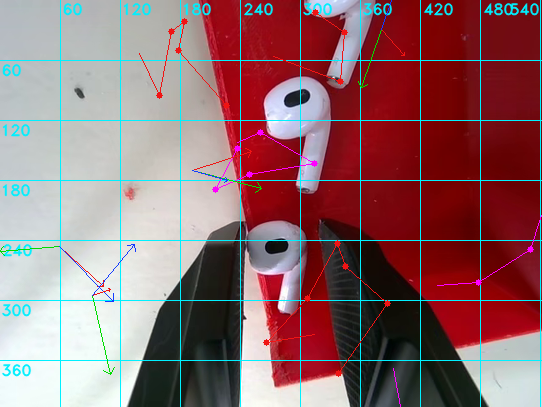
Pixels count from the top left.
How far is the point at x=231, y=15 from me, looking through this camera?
As far as I can tell, the point at x=231, y=15 is 0.091 m from the camera.

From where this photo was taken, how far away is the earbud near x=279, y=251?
The distance between the camera and the earbud near x=279, y=251 comes out to 0.094 m.

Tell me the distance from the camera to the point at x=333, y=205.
The camera is separated from the point at x=333, y=205 by 0.106 m.

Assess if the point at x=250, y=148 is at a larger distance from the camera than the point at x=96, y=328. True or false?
false

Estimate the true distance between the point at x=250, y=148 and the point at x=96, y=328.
From the point at x=250, y=148 to the point at x=96, y=328 it is 0.086 m.

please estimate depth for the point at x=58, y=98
The camera depth at the point at x=58, y=98 is 0.101 m.

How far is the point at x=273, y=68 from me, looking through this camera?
The distance between the lens and the point at x=273, y=68 is 0.093 m.

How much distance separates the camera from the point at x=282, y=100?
From where the picture was taken, the point at x=282, y=100 is about 0.086 m away.

